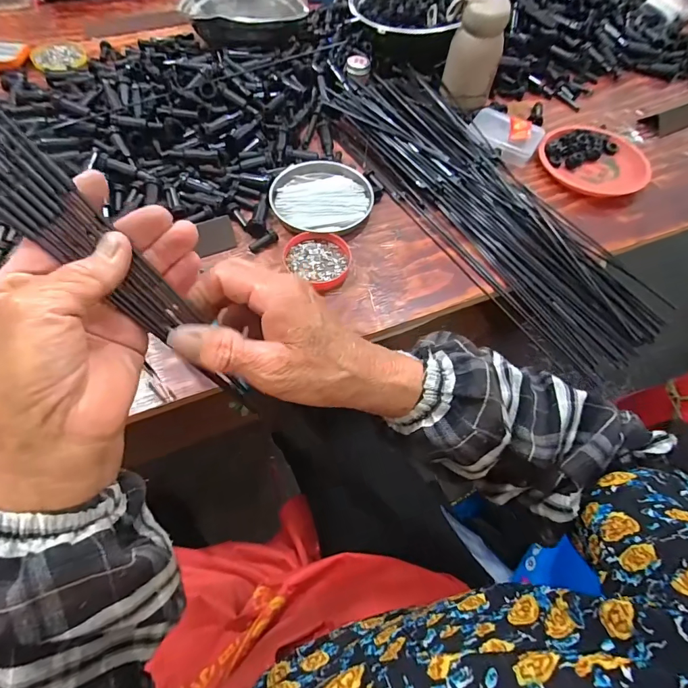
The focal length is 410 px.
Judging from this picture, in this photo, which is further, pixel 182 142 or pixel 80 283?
pixel 182 142

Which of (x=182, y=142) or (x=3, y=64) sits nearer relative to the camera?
(x=182, y=142)

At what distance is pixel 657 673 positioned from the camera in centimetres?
17.2

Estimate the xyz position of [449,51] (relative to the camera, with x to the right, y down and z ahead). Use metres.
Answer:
(0.164, -0.457, 0.642)

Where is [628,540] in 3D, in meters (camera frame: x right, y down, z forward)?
(0.158, 0.109, 0.228)

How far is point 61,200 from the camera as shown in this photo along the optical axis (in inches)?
8.36

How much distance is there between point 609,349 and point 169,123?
634 mm

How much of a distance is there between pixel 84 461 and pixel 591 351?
1.585 ft

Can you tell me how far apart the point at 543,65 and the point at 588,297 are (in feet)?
1.711

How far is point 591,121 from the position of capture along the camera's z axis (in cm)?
68.2

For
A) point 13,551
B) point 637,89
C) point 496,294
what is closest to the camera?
point 13,551

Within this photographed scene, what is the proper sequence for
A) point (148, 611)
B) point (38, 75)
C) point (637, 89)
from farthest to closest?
point (637, 89)
point (38, 75)
point (148, 611)

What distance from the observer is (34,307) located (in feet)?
0.585

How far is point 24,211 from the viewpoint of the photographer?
0.675 feet

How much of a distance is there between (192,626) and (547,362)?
494mm

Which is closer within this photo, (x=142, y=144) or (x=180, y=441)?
(x=142, y=144)

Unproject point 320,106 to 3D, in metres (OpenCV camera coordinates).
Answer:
(-0.037, -0.372, 0.643)

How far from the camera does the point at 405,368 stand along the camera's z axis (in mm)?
259

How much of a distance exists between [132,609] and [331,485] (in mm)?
373

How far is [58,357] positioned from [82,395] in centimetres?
2.4

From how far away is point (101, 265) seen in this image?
0.666 ft

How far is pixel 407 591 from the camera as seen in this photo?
1.317 ft

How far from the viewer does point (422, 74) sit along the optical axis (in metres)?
0.677
